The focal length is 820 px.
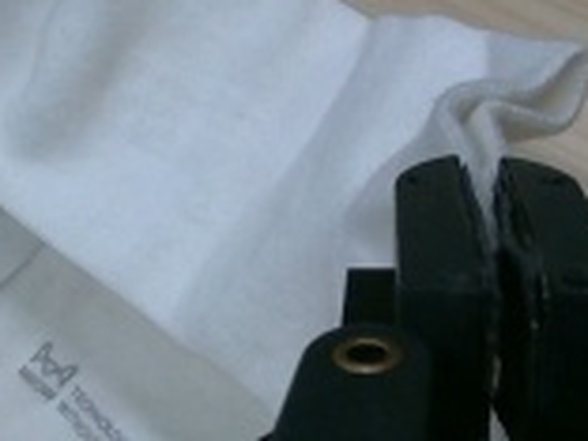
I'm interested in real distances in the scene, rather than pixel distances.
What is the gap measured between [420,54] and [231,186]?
4.9 centimetres

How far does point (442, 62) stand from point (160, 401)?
11.3cm

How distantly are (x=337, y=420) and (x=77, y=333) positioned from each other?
172 mm

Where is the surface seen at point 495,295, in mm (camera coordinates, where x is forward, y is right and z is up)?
(82, 21, -8)

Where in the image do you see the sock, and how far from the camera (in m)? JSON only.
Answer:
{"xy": [175, 118], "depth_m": 0.183}

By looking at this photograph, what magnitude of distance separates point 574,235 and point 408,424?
31 mm

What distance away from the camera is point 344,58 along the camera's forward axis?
0.174m

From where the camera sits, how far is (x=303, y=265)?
0.501ft

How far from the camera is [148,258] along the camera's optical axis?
0.177 m

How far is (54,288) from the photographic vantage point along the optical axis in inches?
9.28

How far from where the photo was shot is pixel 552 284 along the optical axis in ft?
0.243

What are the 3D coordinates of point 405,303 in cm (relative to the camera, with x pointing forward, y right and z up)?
(7.8, 1.1, -0.8)

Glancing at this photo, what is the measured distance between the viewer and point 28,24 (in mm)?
191

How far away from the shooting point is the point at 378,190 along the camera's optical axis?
0.138 meters

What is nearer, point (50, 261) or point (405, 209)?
point (405, 209)

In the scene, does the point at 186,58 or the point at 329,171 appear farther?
the point at 186,58

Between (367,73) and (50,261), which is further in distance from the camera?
(50,261)

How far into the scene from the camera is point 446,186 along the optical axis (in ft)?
0.321
